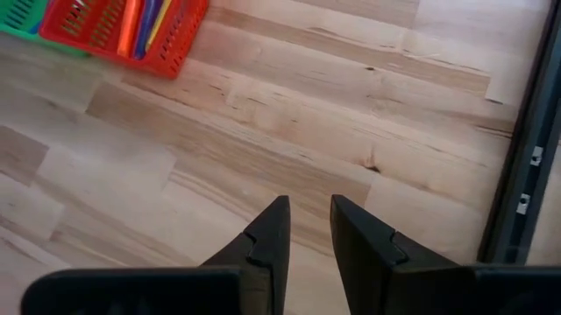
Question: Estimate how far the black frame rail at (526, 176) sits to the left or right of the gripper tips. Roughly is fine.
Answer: Something like 16 cm to the right.

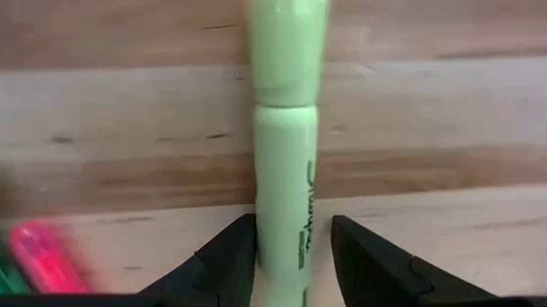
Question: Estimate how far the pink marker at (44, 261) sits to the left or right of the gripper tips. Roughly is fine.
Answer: Something like 8 cm to the left.

